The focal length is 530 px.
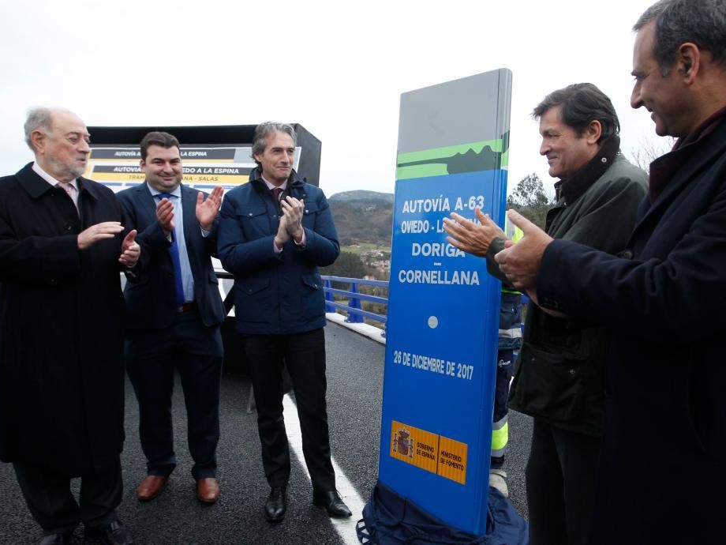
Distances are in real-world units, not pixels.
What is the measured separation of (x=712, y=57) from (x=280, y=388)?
8.59 feet

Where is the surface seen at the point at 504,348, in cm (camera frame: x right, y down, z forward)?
(94, 51, 350)

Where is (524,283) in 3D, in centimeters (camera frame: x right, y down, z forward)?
(44, 3, 143)

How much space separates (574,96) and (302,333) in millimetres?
1861

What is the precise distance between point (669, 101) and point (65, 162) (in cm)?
262

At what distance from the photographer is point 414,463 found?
8.98 feet

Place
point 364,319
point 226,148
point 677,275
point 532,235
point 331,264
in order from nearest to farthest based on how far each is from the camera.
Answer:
point 677,275 < point 532,235 < point 331,264 < point 226,148 < point 364,319

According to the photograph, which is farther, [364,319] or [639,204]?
[364,319]

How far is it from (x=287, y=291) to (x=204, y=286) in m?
0.63

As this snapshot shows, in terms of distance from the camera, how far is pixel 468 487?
8.14 ft

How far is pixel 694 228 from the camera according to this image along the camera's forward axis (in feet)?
3.59

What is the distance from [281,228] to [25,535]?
206 centimetres

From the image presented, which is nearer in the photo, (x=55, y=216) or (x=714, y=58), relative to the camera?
(x=714, y=58)

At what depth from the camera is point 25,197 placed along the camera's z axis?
2.56 meters

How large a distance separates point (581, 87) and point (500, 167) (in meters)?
0.52

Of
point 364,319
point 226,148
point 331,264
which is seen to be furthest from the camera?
point 364,319

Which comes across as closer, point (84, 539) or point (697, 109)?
point (697, 109)

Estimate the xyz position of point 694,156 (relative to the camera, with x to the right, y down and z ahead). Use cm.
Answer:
(76, -27, 121)

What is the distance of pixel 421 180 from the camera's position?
9.05 ft

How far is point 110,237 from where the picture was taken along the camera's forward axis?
101 inches

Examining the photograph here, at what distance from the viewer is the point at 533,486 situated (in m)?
1.94

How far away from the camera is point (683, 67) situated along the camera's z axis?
1204 millimetres

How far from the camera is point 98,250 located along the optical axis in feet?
8.87
